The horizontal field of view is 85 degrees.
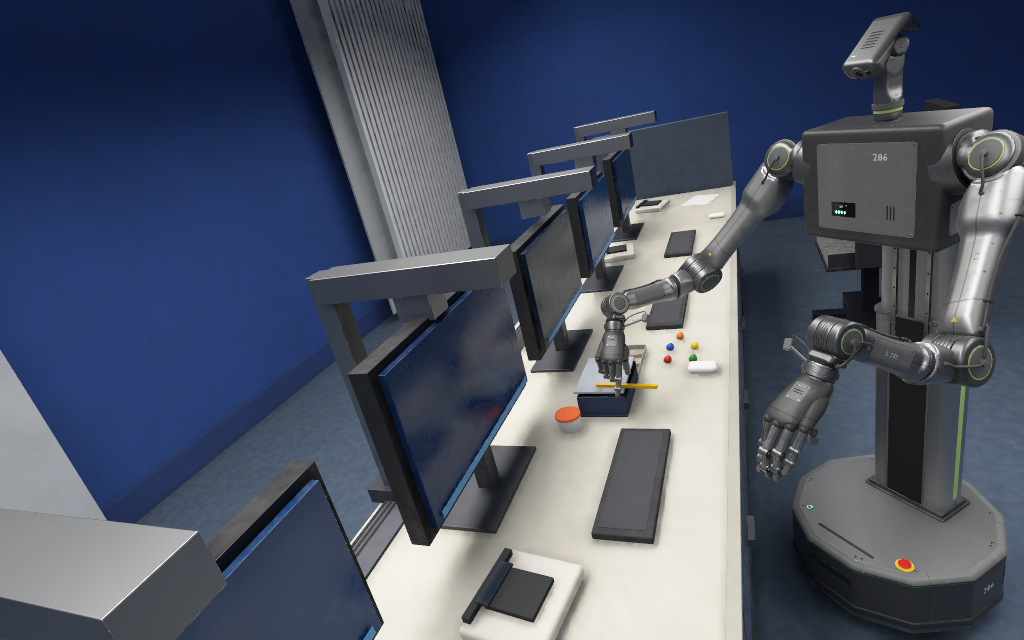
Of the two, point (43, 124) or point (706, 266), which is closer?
point (706, 266)

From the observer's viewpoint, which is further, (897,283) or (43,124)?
(43,124)

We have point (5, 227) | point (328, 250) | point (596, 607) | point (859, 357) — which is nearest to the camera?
point (859, 357)

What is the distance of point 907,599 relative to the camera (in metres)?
1.650

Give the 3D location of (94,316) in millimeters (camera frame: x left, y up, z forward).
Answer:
(2352, 20, 3175)

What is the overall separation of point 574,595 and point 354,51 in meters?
4.897

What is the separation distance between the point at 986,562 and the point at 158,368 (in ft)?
13.249

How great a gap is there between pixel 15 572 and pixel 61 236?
10.659 feet

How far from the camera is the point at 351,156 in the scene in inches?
196.09

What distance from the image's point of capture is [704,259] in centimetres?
185.2

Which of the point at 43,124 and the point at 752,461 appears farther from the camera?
the point at 43,124

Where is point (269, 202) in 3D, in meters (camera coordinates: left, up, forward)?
(1.892, 0.917, 4.398)

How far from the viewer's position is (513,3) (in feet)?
18.877

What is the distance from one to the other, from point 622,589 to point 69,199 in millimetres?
3492

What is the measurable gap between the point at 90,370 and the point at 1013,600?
13.744 feet

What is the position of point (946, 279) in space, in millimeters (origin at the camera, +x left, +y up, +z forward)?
(-1168, 109, 1515)

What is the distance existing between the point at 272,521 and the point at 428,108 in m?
5.679

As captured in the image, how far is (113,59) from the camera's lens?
3.367 m

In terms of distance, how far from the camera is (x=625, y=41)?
5.561 meters

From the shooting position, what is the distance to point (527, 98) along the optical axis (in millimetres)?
6109

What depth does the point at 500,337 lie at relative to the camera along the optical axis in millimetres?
1689

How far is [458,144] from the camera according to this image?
659.5cm

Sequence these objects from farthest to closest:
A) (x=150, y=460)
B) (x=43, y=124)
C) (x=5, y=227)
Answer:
1. (x=150, y=460)
2. (x=43, y=124)
3. (x=5, y=227)
